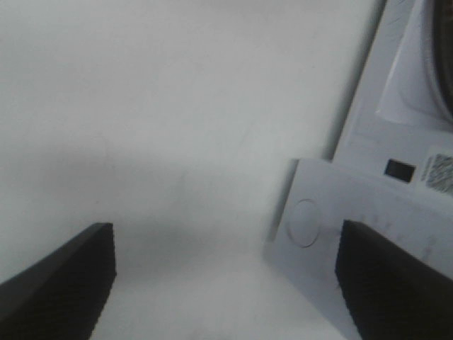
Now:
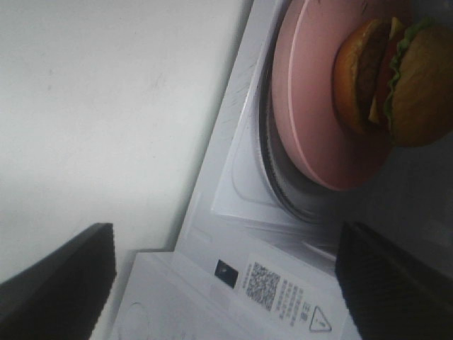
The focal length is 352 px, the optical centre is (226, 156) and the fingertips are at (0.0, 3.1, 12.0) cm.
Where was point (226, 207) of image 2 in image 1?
[391, 112]
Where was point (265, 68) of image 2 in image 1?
out of view
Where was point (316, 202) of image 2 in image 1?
out of view
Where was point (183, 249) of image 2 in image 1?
[344, 156]
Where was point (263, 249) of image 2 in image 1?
[447, 140]
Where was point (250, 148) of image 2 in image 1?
[418, 51]
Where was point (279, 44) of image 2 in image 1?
out of view
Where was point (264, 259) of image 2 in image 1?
[449, 149]
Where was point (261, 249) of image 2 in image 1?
[444, 141]
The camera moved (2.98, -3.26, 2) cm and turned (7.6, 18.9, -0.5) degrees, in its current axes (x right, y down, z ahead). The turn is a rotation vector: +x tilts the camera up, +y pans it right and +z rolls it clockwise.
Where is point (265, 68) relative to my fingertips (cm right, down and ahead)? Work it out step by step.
In image 1: out of view, so can't triangulate
Depth by eye ≈ 27.6 cm
Right of the camera = (x - centre x) * depth / focal length = (265 - 226) * 27.6 / 352 = 3.1 cm
Down from the camera = (y - centre y) * depth / focal length = (68 - 156) * 27.6 / 352 = -6.9 cm
From the fingertips = (right, down, depth) - fingertips = (3.1, -6.9, 27.6) - (0.0, 3.1, 12.0) = (3.1, -10.0, 15.6) cm
Is that point where the fingertips would close? no
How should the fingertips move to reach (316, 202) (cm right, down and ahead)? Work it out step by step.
In image 1: out of view, so can't triangulate
Depth by eye ≈ 35.8 cm
Right of the camera = (x - centre x) * depth / focal length = (316 - 226) * 35.8 / 352 = 9.2 cm
Down from the camera = (y - centre y) * depth / focal length = (202 - 156) * 35.8 / 352 = 4.7 cm
From the fingertips = (right, down, depth) - fingertips = (9.2, 4.7, 35.8) - (0.0, 3.1, 12.0) = (9.2, 1.6, 23.8) cm
Is that point where the fingertips would close? no
